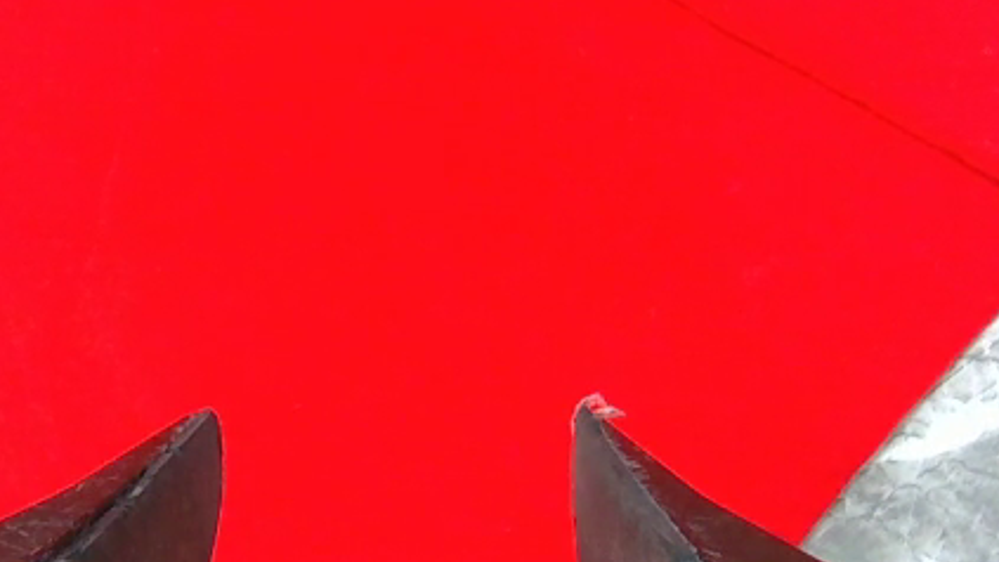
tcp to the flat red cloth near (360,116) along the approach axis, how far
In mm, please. ~143 millimeters
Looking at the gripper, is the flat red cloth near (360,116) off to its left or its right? left
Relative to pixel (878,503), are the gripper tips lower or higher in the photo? higher
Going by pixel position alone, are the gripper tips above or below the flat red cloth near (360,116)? below
